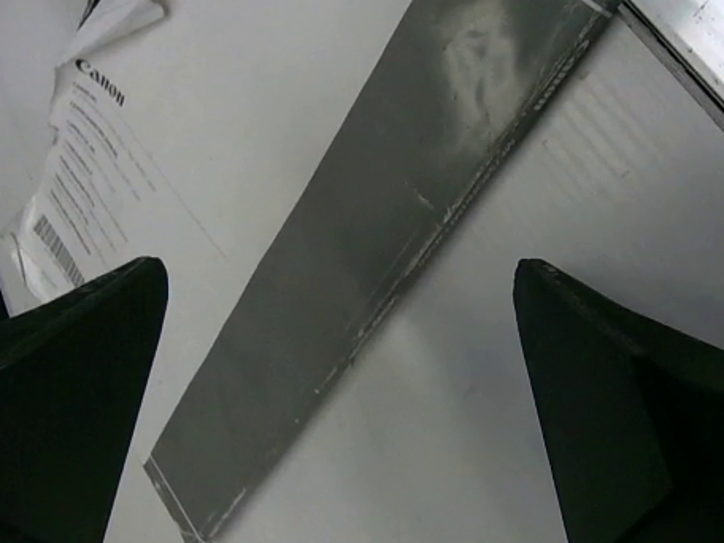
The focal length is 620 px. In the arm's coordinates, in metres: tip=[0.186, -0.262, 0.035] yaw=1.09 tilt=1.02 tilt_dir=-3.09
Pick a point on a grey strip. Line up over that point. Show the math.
Grey strip: pixel (391, 183)
Going straight down, the gripper lands at: (430, 256)
Error right in the picture ≈ -0.012 m
Error up in the picture ≈ 0.021 m
Picture right, in the arm's axes = (cos(yaw), sin(yaw)) = (cos(1.09), sin(1.09)) = (0.462, 0.887)
Picture up, in the arm's axes = (-sin(yaw), cos(yaw)) = (-0.887, 0.462)
Move = error right * picture right + error up * picture up = -0.012 * (0.462, 0.887) + 0.021 * (-0.887, 0.462) = (-0.024, -0.001) m
New position = tip + move = (0.186, -0.262) + (-0.024, -0.001) = (0.162, -0.263) m
Distance to move = sqrt((-0.024)^2 + (-0.001)^2) = 0.024 m
Lined up before moving (within 0.02 m)? 0.024 >= 0.02, so no
